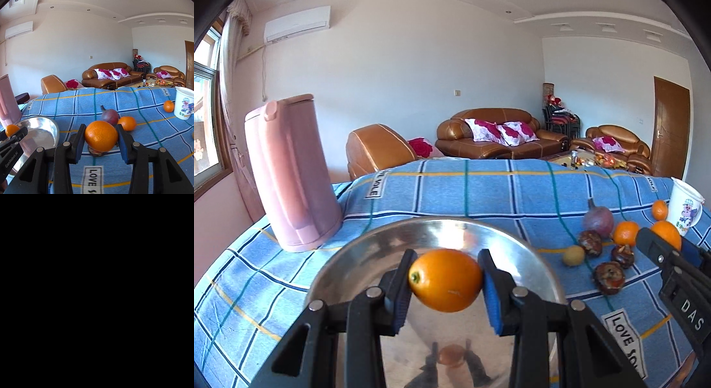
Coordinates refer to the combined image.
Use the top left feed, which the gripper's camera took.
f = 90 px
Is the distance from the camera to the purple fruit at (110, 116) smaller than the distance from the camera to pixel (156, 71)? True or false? true
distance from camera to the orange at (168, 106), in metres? around 0.257 m
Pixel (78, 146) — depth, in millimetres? around 73 mm
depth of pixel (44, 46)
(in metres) around 1.852 m
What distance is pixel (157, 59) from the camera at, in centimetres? around 312.8 cm
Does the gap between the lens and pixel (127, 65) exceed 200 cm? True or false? true
